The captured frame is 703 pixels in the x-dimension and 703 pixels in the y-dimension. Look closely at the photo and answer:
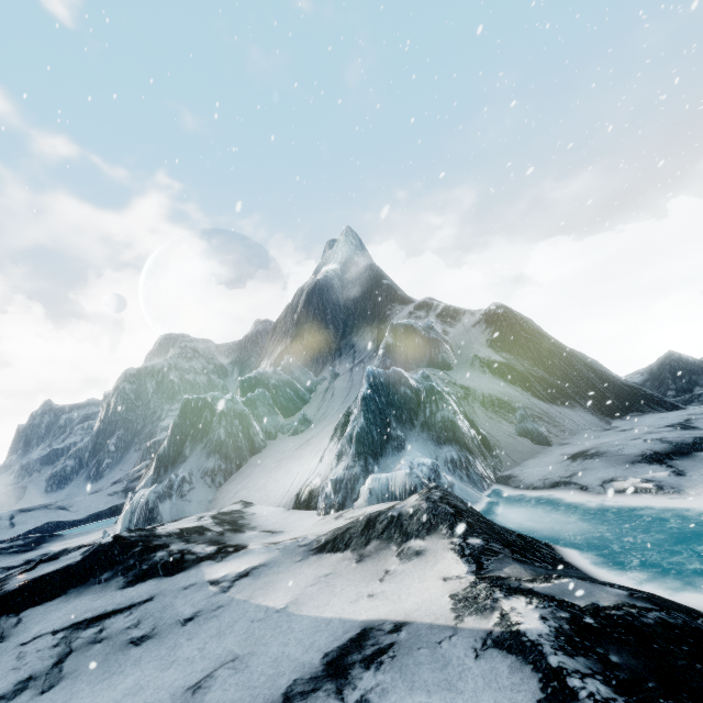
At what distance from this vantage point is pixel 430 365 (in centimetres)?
2480

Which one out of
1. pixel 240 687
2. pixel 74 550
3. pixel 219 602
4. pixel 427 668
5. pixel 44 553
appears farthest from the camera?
pixel 44 553

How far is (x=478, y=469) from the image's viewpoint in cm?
1366

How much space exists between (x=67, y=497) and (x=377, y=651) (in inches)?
2567

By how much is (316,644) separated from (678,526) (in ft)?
26.0

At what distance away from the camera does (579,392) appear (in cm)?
2227

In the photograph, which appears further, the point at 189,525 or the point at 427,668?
the point at 189,525

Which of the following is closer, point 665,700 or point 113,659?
point 665,700

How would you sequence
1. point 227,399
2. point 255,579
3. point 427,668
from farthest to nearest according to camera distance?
point 227,399
point 255,579
point 427,668

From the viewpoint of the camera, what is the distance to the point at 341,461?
15.6 meters

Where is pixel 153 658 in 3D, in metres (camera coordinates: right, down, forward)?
(-3.23, 5.01, 5.73)

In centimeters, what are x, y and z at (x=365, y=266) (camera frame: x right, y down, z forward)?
(187, -1156, 4775)

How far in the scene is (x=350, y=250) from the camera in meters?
53.4

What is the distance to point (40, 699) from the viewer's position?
17.0 ft

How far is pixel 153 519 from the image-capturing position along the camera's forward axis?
17.3 meters

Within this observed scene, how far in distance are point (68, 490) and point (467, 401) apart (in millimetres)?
61280

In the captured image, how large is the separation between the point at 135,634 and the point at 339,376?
27223mm

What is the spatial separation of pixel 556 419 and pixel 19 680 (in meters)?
20.9

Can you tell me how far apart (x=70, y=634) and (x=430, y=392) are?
14.5m

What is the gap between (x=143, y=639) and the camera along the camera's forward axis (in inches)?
247

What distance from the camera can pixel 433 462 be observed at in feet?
42.5

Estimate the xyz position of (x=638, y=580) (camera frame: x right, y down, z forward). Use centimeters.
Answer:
(476, 379, 582)

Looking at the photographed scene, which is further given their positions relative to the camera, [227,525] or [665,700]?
[227,525]
